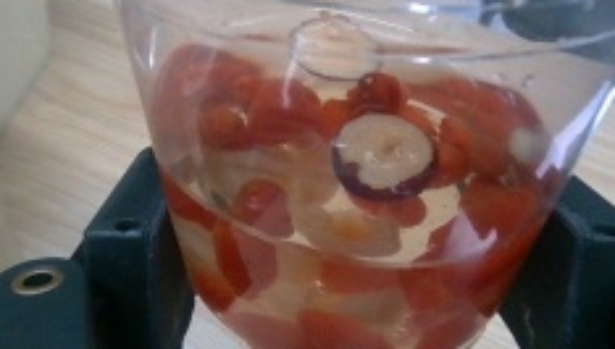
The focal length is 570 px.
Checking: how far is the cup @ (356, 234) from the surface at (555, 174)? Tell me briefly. Estimated: 1 in.
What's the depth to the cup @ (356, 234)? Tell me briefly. Estimated at 3 in.
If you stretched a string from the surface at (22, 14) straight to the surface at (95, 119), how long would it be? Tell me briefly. Roughly 3 in.
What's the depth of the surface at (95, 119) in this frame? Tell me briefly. About 13 in.
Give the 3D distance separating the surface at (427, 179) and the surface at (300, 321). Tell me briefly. About 1 in apart.
